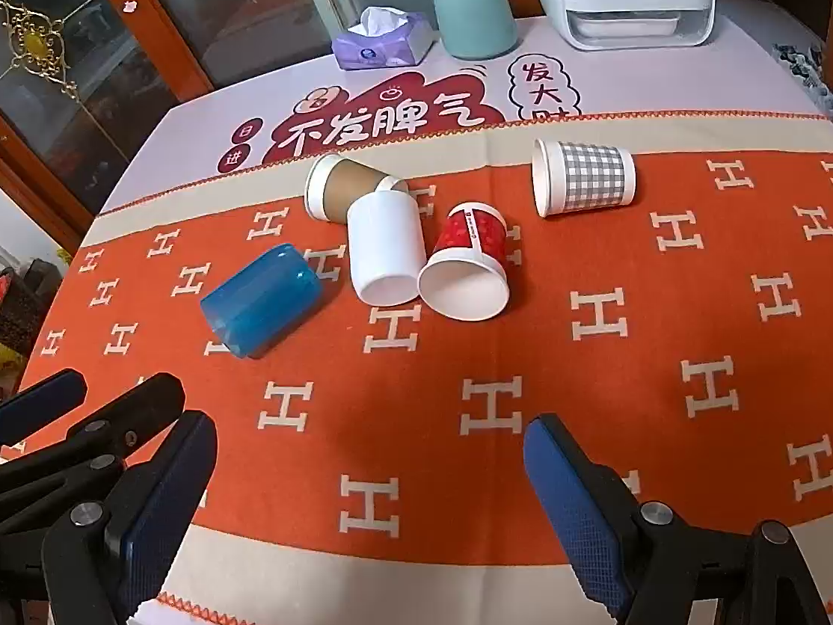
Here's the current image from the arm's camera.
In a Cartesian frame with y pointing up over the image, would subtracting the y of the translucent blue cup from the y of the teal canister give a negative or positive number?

Positive

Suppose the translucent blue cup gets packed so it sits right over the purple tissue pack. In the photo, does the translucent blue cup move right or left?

Right

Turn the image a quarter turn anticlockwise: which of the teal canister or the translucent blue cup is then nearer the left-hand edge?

The teal canister

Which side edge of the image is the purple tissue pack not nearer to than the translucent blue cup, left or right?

Left

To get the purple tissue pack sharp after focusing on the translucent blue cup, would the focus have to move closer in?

No

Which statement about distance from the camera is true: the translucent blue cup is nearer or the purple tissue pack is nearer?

The translucent blue cup is nearer

